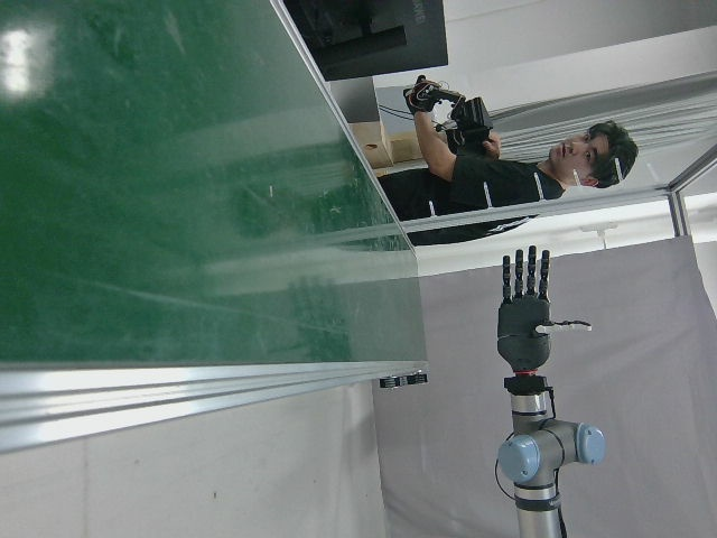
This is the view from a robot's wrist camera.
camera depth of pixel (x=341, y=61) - 1.07m
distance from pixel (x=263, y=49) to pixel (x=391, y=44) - 0.76m
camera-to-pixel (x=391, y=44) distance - 1.01m
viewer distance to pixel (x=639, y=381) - 1.34m
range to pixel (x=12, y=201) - 0.13m
